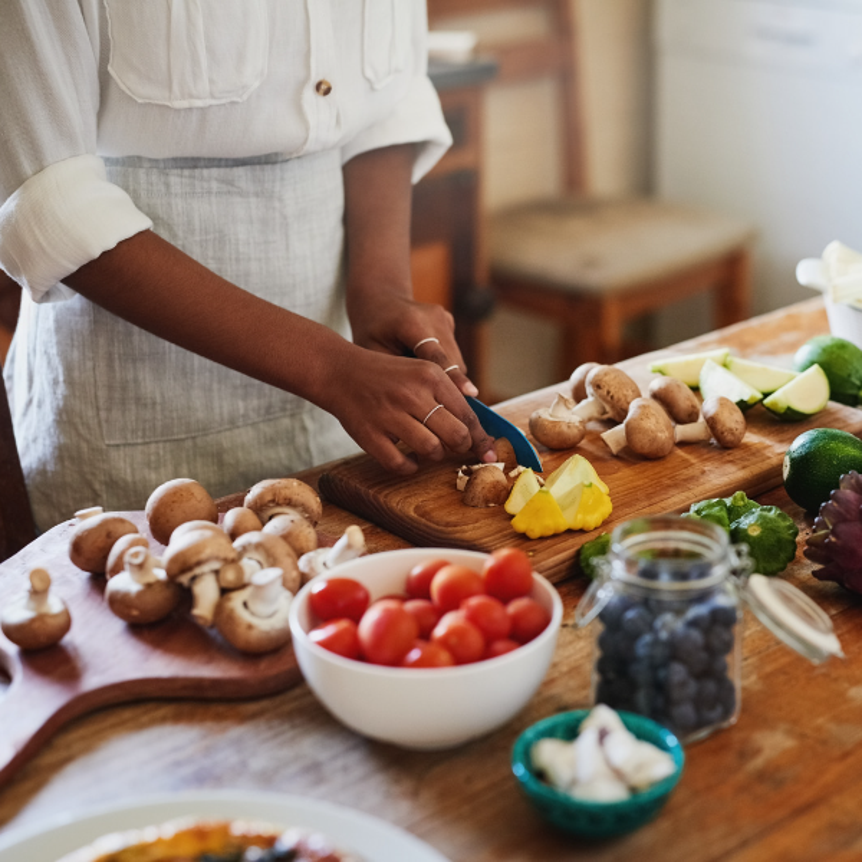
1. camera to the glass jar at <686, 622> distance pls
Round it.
Somewhere near 96 centimeters.
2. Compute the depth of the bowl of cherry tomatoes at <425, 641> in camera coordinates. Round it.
The depth is 99 centimeters.
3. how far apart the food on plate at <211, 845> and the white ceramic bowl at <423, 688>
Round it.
Just about 15 centimeters.
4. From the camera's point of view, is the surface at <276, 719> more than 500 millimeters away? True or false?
True.
